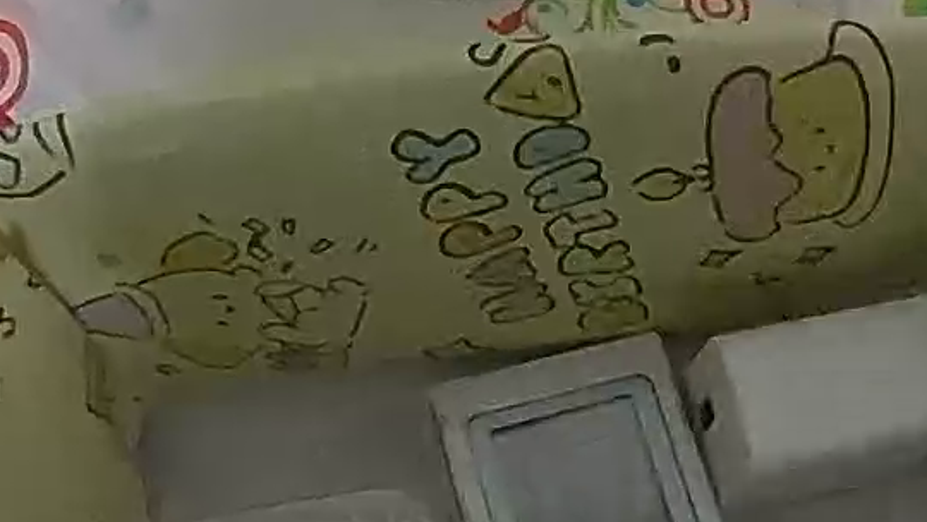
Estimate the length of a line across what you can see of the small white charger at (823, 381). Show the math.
Actual size ≈ 3.1 cm
Endpoints: (811, 318), (846, 490)
Size in pixels = √((846 - 811)² + (490 - 318)²) = 176 px
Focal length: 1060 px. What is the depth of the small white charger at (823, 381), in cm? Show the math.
Distance = focal length × actual size / size in pixels = 1060 × 3.1 / 176 = 18.7 cm
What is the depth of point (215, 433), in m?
0.201
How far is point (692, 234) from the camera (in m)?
0.168
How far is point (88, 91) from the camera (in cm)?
25.1
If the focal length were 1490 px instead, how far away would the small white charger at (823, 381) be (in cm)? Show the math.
Distance = focal length × actual size / size in pixels = 1490 × 3.1 / 176 = 26.2 cm
